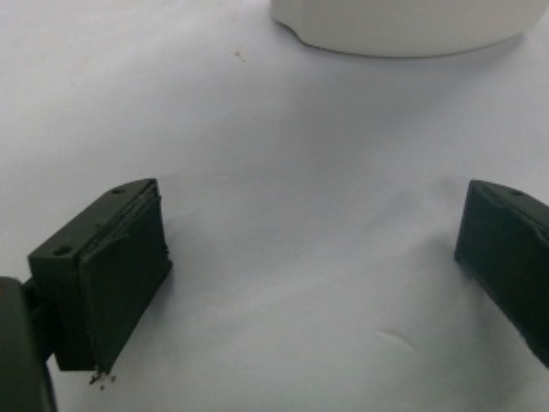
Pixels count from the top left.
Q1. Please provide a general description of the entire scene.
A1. The photograph shows a pale, smooth surface with faint creases, viewed from above between two dark gripper fingers. The rounded base of an off-white object enters the frame from the top, and a few small specks lie on the surface.

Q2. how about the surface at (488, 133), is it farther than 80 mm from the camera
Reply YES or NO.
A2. YES

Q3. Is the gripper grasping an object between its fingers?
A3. No, the space between the fingers is empty.

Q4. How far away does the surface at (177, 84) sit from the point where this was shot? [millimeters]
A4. 130

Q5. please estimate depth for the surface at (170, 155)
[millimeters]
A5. 118

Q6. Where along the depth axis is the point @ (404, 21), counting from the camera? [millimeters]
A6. 129

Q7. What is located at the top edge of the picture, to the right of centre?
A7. It is the lower part of a smooth, off-white object with a rounded base, which cannot be identified with certainty.

